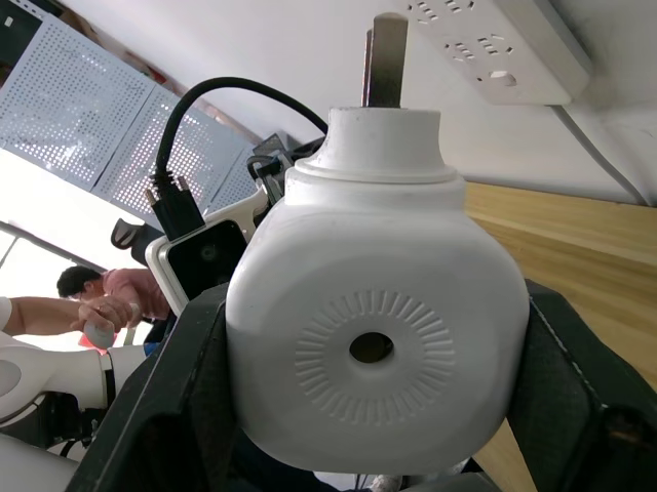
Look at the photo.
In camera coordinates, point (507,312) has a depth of 73 millimeters.
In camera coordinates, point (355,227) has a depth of 71 millimeters.
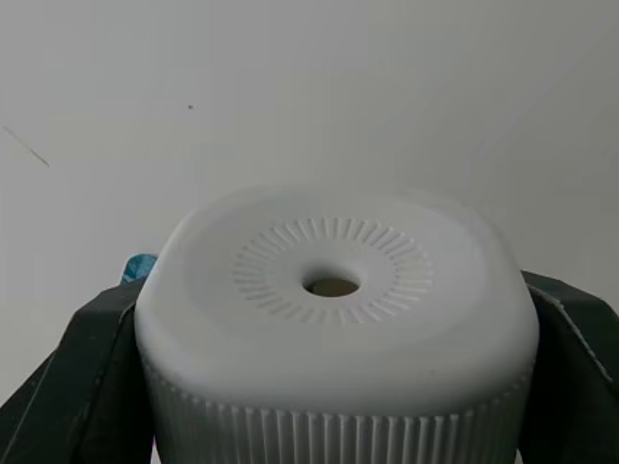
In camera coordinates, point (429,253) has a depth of 86 millimeters.
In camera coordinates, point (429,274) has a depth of 81 millimeters.
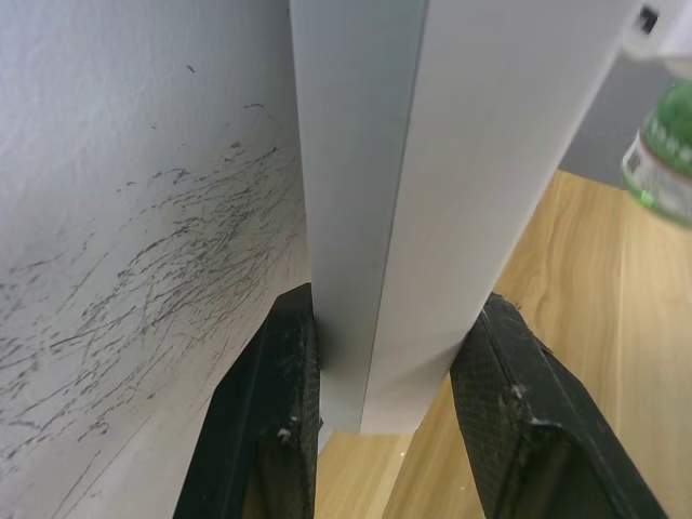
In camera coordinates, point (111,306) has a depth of 80 millimeters.
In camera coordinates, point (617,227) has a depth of 462 millimeters.
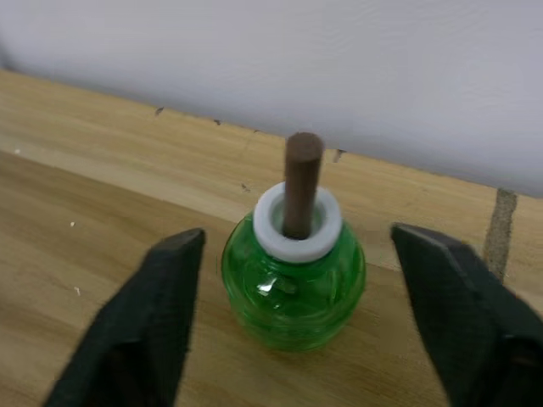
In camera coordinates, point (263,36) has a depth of 193 millimeters.
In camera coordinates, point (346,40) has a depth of 180 millimeters.
